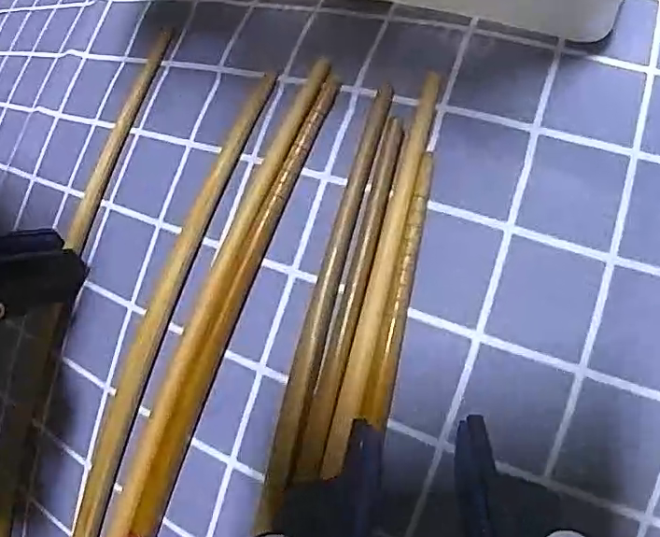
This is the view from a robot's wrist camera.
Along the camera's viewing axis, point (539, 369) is 126mm out.
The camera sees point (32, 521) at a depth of 178mm.
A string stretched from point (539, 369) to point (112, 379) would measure 129mm.
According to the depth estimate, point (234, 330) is 159mm from the camera.
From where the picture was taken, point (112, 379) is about 174mm away.
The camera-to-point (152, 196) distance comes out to 183mm.
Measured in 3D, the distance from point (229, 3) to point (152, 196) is 75mm.
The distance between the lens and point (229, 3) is 191mm.
